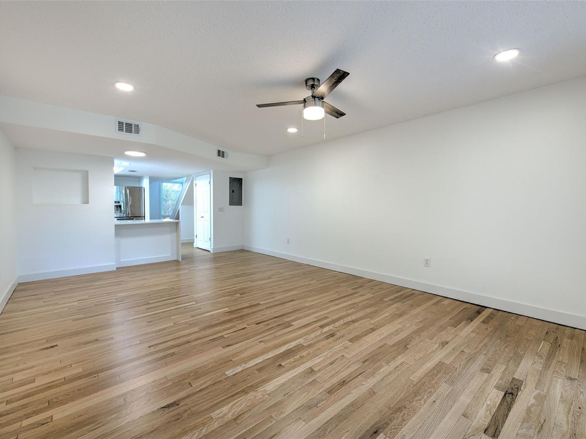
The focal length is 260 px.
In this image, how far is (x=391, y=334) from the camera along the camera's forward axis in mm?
2547

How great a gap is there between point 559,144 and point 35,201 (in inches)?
291

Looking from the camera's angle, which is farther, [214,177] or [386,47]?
[214,177]

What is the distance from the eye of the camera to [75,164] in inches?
184

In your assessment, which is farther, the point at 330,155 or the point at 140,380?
the point at 330,155

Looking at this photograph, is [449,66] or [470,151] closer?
[449,66]

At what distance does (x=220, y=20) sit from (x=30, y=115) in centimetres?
288

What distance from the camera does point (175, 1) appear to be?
1.69 meters

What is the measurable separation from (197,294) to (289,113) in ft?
9.35

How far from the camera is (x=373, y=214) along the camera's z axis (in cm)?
448

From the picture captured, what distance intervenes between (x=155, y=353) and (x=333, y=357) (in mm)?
1498

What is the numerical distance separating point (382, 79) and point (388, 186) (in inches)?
75.3

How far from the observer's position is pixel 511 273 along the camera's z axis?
10.1ft

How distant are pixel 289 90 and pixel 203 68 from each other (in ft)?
3.07

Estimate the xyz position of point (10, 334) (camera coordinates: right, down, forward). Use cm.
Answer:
(-270, 111, 253)

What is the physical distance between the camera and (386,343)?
2388 mm

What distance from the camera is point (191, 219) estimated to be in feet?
29.1

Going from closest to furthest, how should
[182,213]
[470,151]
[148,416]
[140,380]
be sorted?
[148,416], [140,380], [470,151], [182,213]

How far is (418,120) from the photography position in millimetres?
3869

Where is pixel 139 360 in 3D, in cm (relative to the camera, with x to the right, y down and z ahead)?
(-124, 114, 212)

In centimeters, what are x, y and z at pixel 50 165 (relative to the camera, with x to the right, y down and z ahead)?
(-411, -91, 448)

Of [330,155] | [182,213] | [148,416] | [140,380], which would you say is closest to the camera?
[148,416]

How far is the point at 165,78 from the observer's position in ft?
8.70
